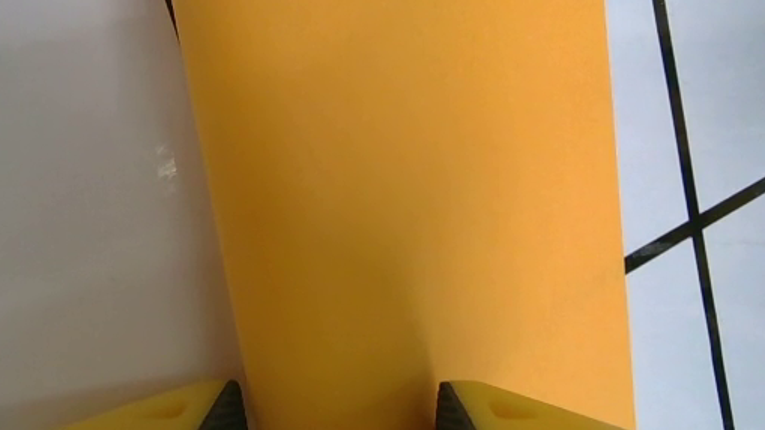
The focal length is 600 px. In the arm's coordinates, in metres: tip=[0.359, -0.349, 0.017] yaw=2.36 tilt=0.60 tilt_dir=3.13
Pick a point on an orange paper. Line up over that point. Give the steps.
Orange paper: pixel (390, 2)
Spot straight below the gripper: (337, 405)
Error right in the image ≈ 0.009 m
Error up in the image ≈ 0.064 m
Image right, in the arm's axes = (cos(yaw), sin(yaw)) = (cos(2.36), sin(2.36)) = (-0.710, 0.704)
Image up, in the arm's axes = (-sin(yaw), cos(yaw)) = (-0.704, -0.710)
Move = error right * image right + error up * image up = 0.009 * (-0.710, 0.704) + 0.064 * (-0.704, -0.710) = (-0.051, -0.039) m
New position = tip + move = (0.359, -0.349) + (-0.051, -0.039) = (0.308, -0.388) m
Distance to move = sqrt((-0.051)^2 + (-0.039)^2) = 0.064 m
Lined up before moving (within 0.02 m)? 0.064 >= 0.02, so no
